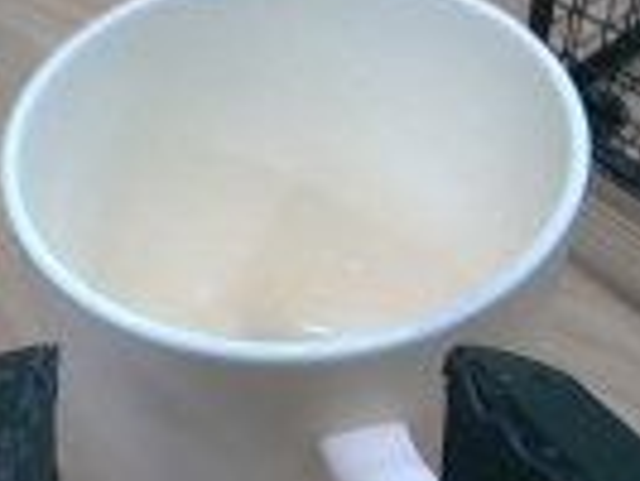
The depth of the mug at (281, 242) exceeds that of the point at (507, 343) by 8.1 centimeters.
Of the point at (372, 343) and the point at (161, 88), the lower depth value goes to the point at (372, 343).
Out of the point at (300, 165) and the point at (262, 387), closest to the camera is the point at (262, 387).
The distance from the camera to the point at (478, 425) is 9.0 centimeters.
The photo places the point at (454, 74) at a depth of 17.3 centimeters.
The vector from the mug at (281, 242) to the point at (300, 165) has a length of 1.7 centimeters.
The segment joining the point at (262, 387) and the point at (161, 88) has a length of 7.3 centimeters.
